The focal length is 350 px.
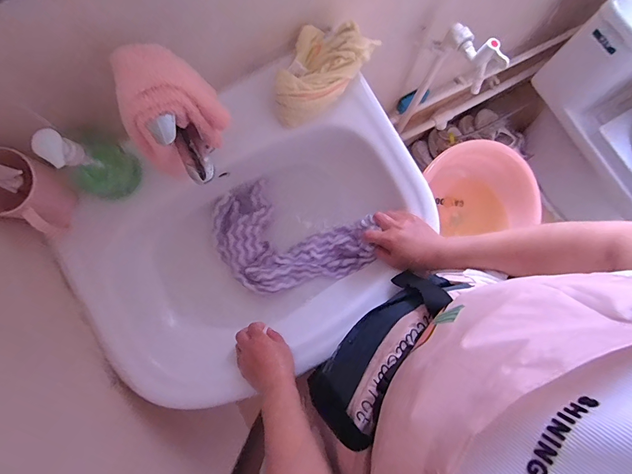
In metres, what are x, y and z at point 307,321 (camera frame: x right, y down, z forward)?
(-0.015, 0.147, 0.618)

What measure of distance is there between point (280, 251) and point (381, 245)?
0.203m

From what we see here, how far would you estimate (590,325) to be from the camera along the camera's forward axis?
8.02 inches

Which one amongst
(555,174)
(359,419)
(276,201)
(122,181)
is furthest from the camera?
(555,174)

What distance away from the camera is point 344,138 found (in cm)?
60.1

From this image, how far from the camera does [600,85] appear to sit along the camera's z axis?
1.012 m

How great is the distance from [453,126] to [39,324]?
4.909ft

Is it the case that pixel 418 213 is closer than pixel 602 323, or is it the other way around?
pixel 602 323

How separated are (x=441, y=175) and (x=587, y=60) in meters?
0.507

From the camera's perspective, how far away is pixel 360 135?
589mm

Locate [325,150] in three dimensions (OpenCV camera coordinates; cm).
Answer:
(1.7, -15.3, 62.6)

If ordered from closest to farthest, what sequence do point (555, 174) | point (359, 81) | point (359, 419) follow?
point (359, 419) < point (359, 81) < point (555, 174)

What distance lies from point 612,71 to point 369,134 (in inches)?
33.69

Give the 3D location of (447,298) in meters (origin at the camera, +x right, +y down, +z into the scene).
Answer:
(0.139, 0.065, 0.374)

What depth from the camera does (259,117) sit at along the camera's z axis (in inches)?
23.32

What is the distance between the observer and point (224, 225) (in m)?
0.658

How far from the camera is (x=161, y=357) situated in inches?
21.95

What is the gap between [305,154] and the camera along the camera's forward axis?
63.8 centimetres

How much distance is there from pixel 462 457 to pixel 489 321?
111mm

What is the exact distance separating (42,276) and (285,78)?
518 mm

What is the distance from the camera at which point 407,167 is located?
0.582m

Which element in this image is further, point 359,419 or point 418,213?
point 418,213

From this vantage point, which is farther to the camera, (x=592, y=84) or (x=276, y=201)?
(x=592, y=84)
